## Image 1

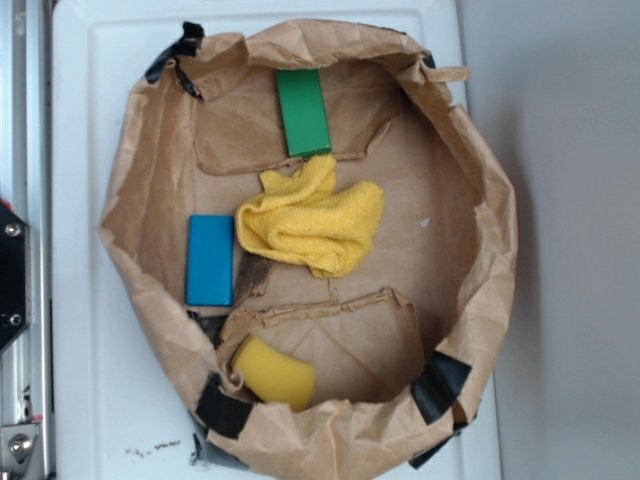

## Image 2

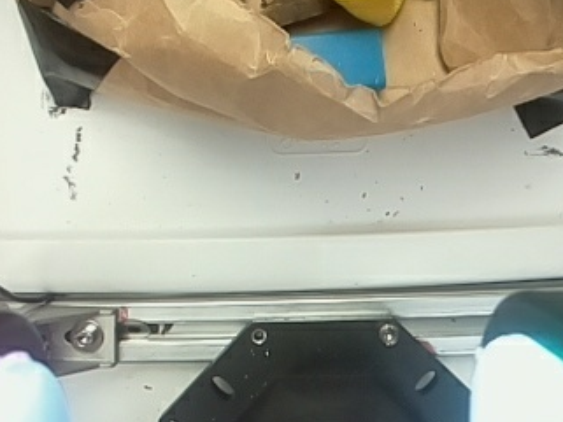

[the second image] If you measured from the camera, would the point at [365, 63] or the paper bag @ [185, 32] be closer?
paper bag @ [185, 32]
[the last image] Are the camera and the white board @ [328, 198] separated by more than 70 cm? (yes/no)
No
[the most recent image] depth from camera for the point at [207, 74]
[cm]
17.5
